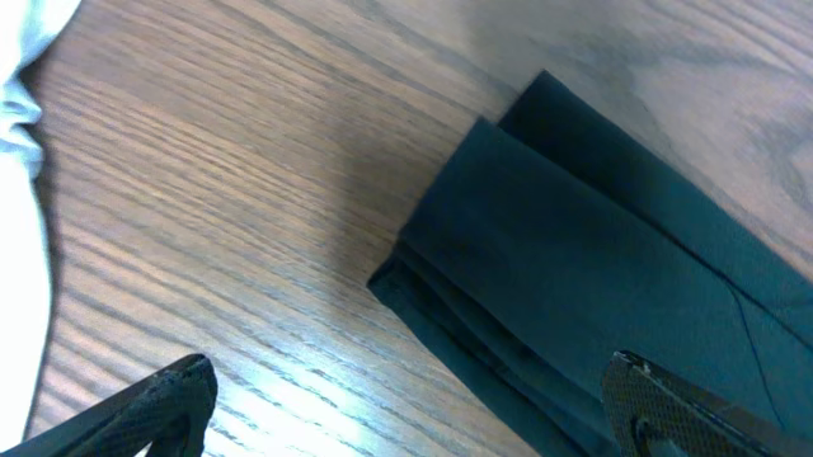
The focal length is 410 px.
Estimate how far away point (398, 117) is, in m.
0.189
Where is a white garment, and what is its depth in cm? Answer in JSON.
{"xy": [23, 344], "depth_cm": 17.0}
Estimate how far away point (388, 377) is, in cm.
17.7
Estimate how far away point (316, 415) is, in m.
0.175
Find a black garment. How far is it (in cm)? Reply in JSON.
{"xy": [568, 260], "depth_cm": 18.3}
